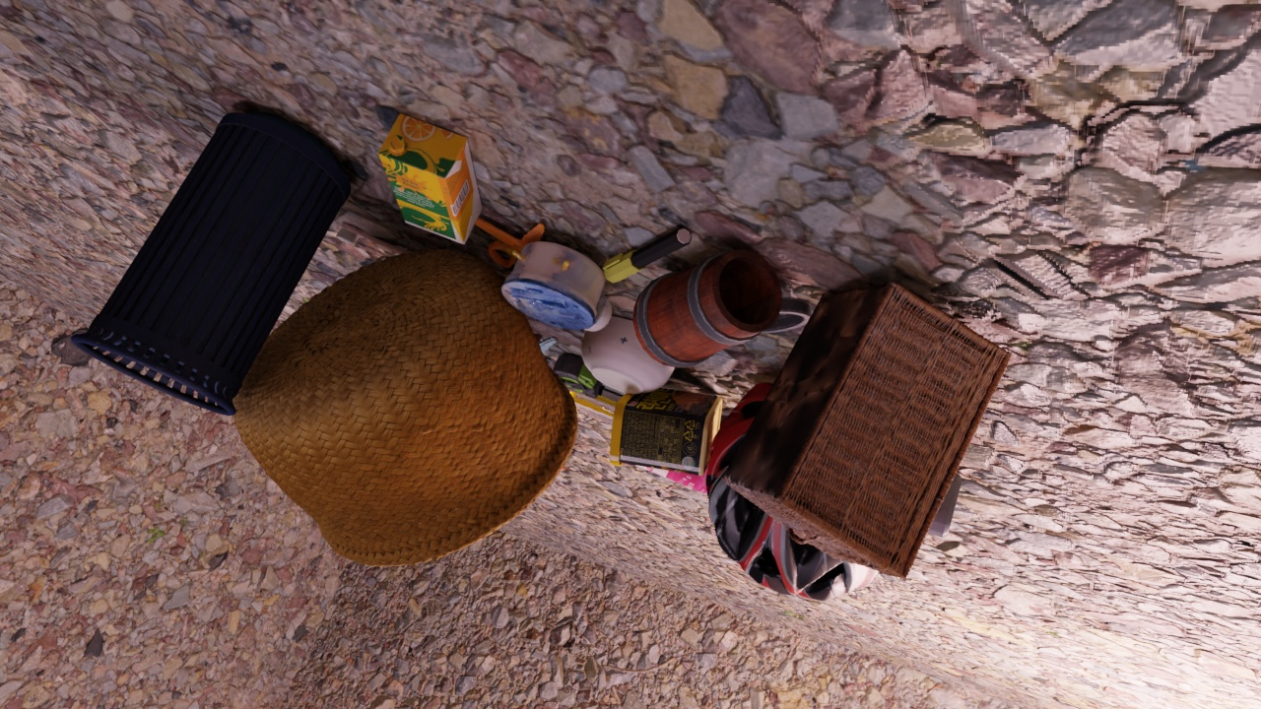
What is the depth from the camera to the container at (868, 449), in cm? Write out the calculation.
Edge pixels: (924, 300), (804, 541)
True size across the view ≈ 20.1 cm
Size in the image = sqrt((924 - 804)^2 + (541 - 300)^2) = 269 px
Focal length ≈ 900 px
Depth = focal length * true size / size in the image = 900 * 20.1 / 269 = 67.2 cm
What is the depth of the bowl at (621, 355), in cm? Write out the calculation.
Edge pixels: (597, 331), (650, 391)
True size across the view ≈ 8.6 cm
Size in the image = sqrt((650 - 597)^2 + (391 - 331)^2) = 80 px
Depth = focal length * true size / size in the image = 900 * 8.6 / 80 = 96.8 cm
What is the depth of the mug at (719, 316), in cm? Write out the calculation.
Edge pixels: (635, 337), (779, 280)
True size across the view ≈ 12.8 cm
Size in the image = sqrt((779 - 635)^2 + (337 - 280)^2) = 155 px
Depth = focal length * true size / size in the image = 900 * 12.8 / 155 = 74.3 cm
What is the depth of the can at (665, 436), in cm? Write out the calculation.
Edge pixels: (613, 415), (717, 431)
True size across the view ≈ 11.7 cm
Size in the image = sqrt((717 - 613)^2 + (431 - 415)^2) = 105 px
Depth = focal length * true size / size in the image = 900 * 11.7 / 105 = 100.3 cm
